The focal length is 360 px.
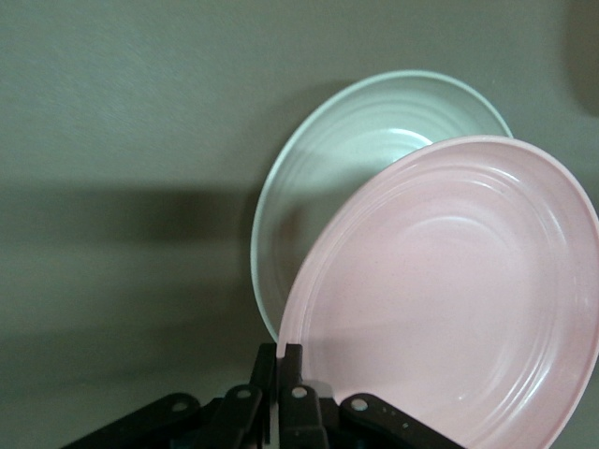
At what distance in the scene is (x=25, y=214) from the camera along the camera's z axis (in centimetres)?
17.0

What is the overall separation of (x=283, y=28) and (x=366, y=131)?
0.073 metres

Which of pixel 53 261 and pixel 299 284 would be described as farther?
pixel 53 261

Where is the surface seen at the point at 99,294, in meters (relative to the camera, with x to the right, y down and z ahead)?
(-0.106, 0.034, 0.189)

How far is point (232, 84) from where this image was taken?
19.2 centimetres

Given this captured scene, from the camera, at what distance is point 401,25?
0.220 m

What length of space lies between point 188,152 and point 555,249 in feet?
0.640

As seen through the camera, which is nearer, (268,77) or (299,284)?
(299,284)

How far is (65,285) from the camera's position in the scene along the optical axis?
0.182 meters

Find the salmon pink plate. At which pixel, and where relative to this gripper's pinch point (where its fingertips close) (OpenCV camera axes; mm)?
(450, 298), offset (84, -27, 15)

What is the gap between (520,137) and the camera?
0.896ft

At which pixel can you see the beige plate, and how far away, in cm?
(347,158), 21.6 cm

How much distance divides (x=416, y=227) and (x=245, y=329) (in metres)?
0.123

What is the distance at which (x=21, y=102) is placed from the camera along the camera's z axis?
16.1 centimetres

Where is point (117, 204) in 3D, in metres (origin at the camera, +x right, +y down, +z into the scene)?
(-0.094, -0.012, 0.183)

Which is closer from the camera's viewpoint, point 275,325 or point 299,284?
point 299,284

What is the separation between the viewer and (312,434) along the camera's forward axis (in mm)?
90

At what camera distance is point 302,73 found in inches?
8.04

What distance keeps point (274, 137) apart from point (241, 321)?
0.367ft
